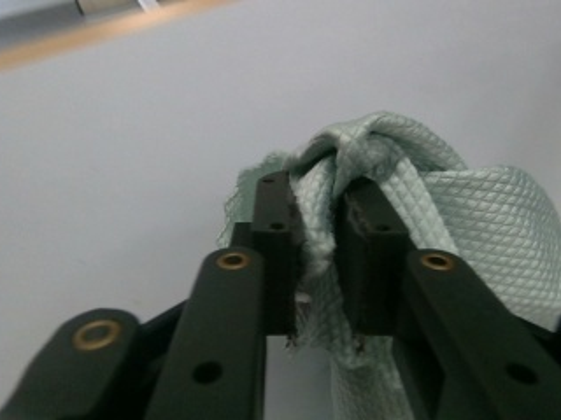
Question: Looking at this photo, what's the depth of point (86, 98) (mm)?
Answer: 315 mm

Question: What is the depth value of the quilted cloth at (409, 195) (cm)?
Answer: 11.9 cm

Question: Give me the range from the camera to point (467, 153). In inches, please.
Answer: 10.7 in

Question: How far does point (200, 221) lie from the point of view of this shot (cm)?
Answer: 24.2 cm

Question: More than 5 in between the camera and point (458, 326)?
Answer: no

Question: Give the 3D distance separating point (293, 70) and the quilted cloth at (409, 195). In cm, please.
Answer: 24.3 cm

